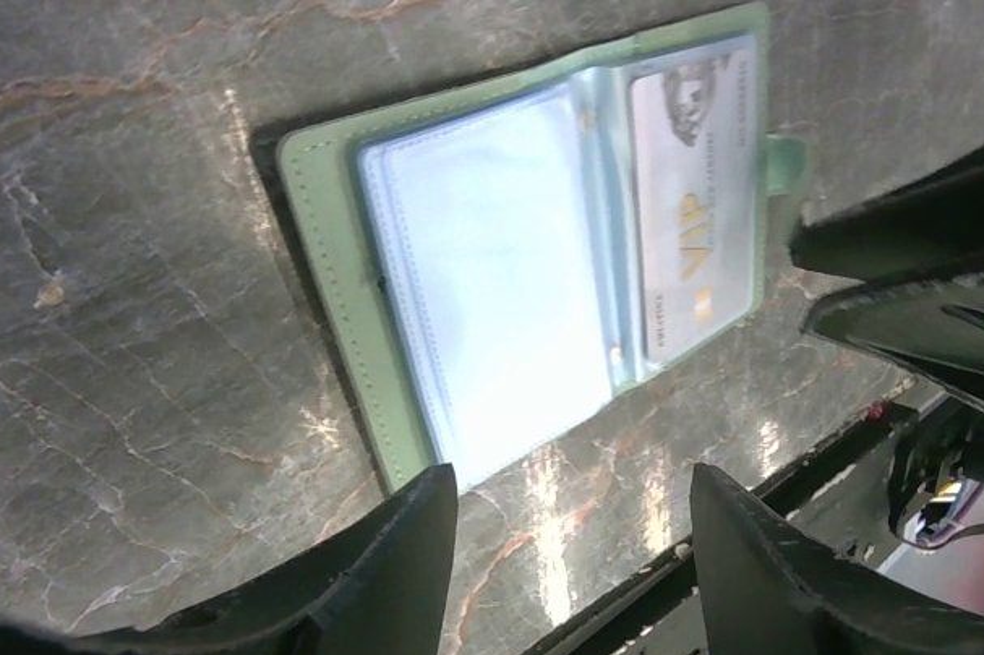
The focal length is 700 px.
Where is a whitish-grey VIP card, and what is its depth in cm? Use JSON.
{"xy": [697, 98], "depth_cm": 20.0}
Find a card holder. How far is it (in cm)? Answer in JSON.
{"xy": [529, 209], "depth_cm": 17.2}
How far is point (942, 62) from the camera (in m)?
0.308
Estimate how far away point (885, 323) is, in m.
0.194
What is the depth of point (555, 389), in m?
0.199
